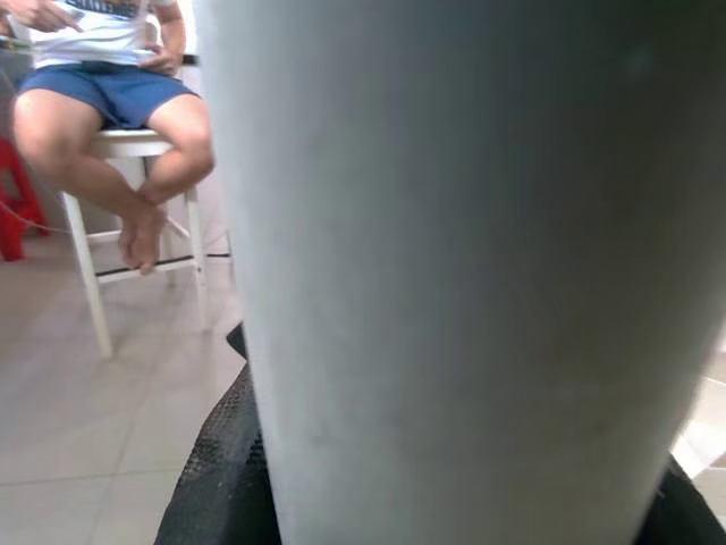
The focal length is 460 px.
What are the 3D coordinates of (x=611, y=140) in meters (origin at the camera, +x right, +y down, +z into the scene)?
(0.023, -0.012, 0.042)

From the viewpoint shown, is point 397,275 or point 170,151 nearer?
point 397,275

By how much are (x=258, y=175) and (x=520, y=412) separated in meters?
0.041

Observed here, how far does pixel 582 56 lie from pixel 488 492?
51 millimetres

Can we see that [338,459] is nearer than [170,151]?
Yes

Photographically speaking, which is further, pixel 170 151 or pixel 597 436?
pixel 170 151

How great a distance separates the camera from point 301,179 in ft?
0.159

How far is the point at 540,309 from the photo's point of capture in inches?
1.91

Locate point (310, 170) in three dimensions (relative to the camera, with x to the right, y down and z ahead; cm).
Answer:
(-0.5, -1.0, 4.8)

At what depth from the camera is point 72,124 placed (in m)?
0.978

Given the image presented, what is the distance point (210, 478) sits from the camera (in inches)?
2.43

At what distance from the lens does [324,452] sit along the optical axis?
6.0 cm

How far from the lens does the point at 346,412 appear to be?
5.7 cm

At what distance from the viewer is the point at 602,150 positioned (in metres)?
0.043

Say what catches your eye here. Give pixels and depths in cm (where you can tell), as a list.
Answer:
- leg [454, 274]: 4.8 cm
- white stool [132, 148]

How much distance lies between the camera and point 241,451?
65 mm

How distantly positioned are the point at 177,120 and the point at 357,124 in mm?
1138
